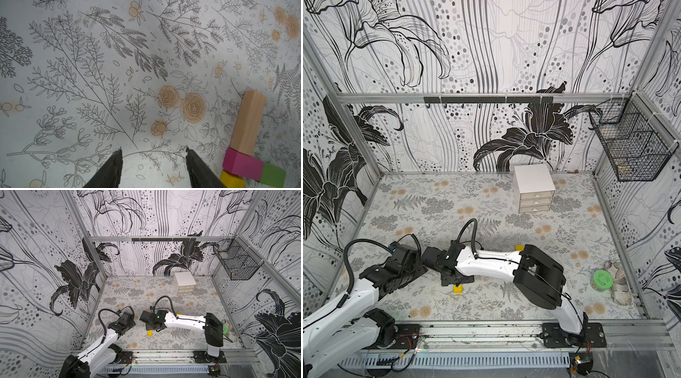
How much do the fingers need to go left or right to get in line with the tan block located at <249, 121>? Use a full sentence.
The lateral shift required before the jaws line up with the tan block located at <249, 121> is 14.2 cm to the right.
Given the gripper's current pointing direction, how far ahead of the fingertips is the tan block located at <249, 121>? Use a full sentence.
The fingertips would draw level with the tan block located at <249, 121> after a forward move of 5.7 cm.
